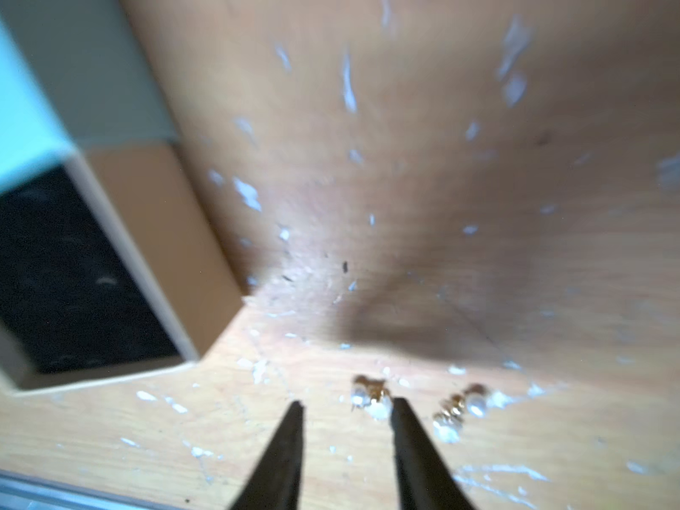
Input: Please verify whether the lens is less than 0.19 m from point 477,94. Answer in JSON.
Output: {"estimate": true}
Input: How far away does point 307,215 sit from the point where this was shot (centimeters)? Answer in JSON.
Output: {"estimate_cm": 9.6}
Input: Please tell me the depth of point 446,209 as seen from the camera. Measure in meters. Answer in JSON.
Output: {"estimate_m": 0.087}
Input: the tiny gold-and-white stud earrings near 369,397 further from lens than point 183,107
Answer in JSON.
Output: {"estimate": true}
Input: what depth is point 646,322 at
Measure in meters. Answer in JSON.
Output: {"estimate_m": 0.090}
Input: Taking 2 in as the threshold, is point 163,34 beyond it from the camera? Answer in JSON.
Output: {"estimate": true}
